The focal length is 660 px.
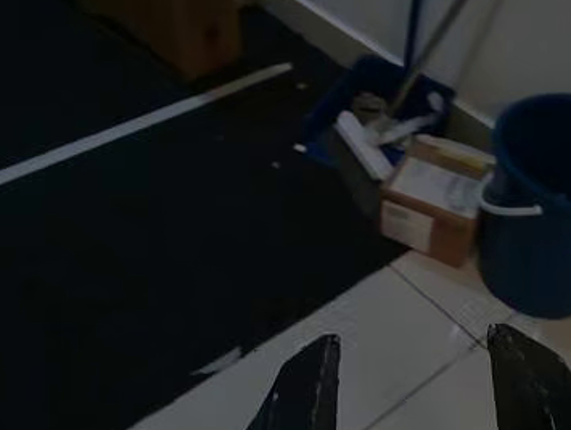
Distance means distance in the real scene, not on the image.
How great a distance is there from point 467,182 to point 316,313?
0.321m

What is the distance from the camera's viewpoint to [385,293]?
1033mm

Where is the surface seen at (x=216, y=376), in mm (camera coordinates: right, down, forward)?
(-95, 228, 937)

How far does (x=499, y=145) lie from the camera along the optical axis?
2.975ft

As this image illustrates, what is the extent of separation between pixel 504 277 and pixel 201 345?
46.9 cm

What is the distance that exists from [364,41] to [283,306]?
640 mm

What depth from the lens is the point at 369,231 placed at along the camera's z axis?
3.712 ft

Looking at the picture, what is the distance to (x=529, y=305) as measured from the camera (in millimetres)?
989

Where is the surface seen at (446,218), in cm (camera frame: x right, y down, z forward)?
(25.3, 0.5, 101.5)

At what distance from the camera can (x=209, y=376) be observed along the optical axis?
3.077 feet

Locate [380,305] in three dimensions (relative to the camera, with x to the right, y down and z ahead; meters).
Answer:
(0.150, 0.141, 1.018)

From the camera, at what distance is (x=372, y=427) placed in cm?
87.4

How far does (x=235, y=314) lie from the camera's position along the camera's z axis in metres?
1.012

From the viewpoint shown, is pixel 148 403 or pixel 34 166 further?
pixel 34 166

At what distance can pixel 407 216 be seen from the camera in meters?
1.056

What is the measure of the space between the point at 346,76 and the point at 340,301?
49.8 centimetres

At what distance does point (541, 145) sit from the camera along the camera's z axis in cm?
102.3

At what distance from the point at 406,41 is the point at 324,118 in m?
0.217

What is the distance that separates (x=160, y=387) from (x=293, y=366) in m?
0.865

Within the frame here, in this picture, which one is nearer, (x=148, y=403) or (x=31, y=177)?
(x=148, y=403)
